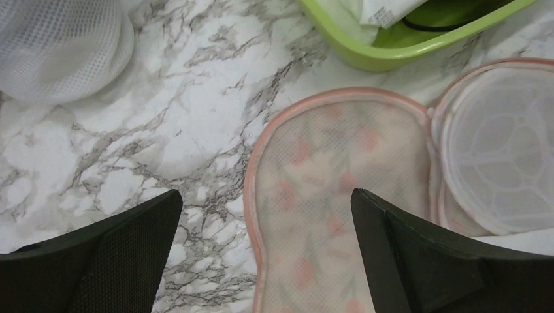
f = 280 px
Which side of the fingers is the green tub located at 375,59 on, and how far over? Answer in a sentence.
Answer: Measured left/right from the fingertips, the green tub located at 375,59 sits 3.3 in to the right.
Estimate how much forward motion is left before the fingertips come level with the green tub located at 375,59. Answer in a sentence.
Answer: Counting only the direction the gripper points, the green tub located at 375,59 is ahead of the jaw tips by 4.6 in.
